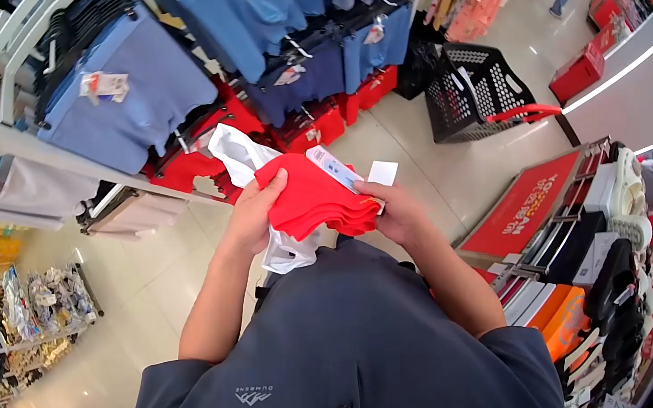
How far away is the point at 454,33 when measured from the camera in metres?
1.016

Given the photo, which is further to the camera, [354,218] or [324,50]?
[324,50]

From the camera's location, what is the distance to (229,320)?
1.139 feet

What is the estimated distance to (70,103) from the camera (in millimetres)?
285

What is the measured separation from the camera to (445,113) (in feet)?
3.965

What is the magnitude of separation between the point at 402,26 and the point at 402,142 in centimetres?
82.8

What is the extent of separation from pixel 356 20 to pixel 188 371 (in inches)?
35.42

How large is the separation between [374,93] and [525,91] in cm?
76.0

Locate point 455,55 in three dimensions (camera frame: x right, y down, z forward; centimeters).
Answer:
(67.2, -70.7, 110.7)

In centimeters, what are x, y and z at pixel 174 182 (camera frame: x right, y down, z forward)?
(-45.4, -5.8, 73.0)

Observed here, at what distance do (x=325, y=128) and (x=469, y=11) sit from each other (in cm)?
86.5

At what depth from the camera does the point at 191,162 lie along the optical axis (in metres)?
0.812

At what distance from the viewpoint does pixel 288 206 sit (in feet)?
1.151

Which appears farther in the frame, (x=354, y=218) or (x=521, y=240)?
(x=521, y=240)

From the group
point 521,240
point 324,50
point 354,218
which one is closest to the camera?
point 354,218

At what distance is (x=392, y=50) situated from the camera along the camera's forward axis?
882 mm

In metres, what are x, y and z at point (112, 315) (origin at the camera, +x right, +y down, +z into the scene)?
(-1.454, 0.850, 1.369)

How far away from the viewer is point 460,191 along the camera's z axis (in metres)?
1.489

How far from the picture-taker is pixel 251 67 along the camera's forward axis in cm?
56.8

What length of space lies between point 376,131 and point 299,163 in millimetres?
1224

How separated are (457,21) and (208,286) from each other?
136.4 centimetres

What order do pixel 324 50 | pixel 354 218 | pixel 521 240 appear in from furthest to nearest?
pixel 521 240
pixel 324 50
pixel 354 218
